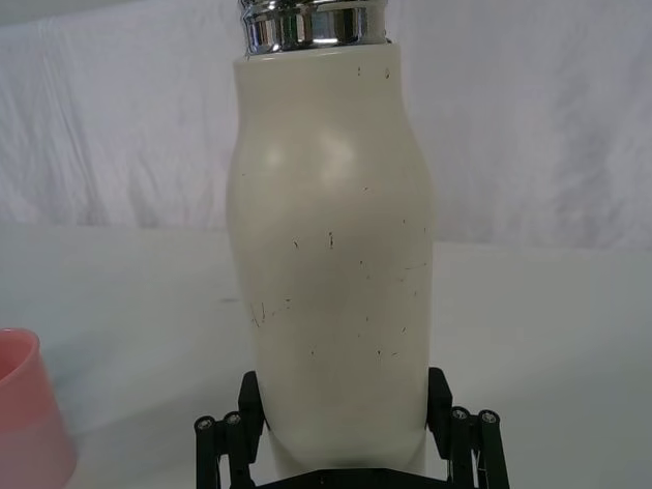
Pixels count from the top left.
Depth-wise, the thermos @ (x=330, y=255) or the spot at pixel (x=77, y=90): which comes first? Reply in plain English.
The thermos @ (x=330, y=255) is closest.
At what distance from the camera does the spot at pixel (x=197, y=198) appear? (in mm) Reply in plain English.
It's 645 mm away.
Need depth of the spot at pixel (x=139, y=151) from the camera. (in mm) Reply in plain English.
About 646 mm from the camera.
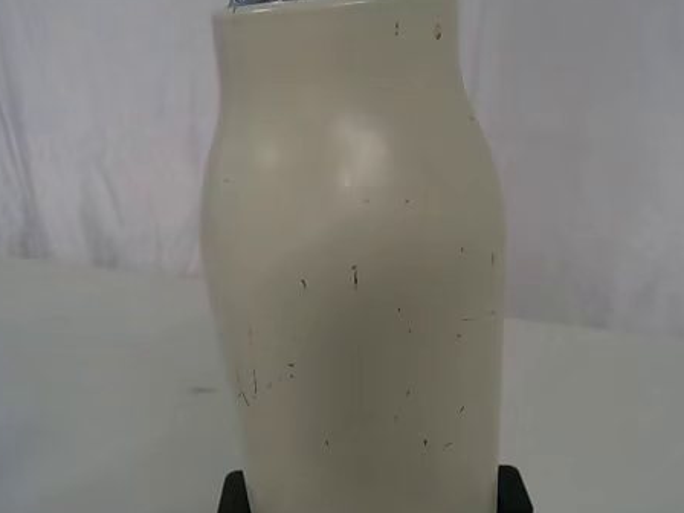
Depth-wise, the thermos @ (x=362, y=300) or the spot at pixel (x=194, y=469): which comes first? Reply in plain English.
The thermos @ (x=362, y=300) is closest.
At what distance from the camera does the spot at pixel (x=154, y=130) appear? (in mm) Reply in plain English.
It's 623 mm away.
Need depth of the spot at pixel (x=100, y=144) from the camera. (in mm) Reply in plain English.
About 658 mm from the camera.
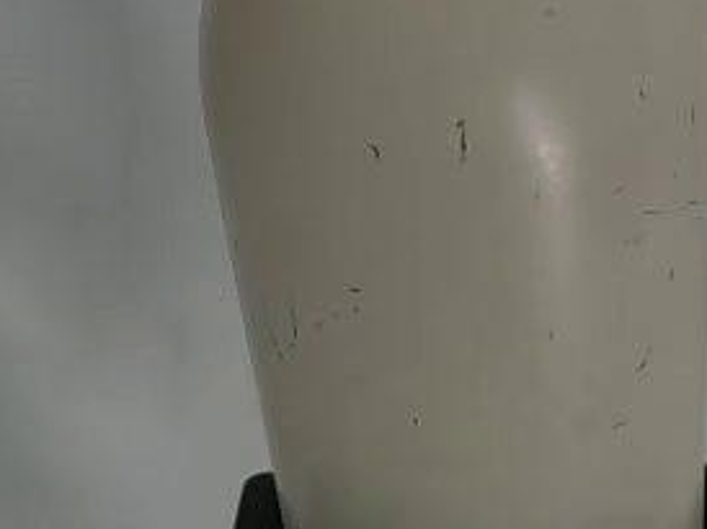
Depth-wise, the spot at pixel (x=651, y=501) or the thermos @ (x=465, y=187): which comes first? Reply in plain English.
The thermos @ (x=465, y=187) is closest.
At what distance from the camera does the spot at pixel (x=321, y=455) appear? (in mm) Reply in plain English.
It's 138 mm away.
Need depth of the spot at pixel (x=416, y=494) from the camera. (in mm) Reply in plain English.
About 132 mm from the camera.
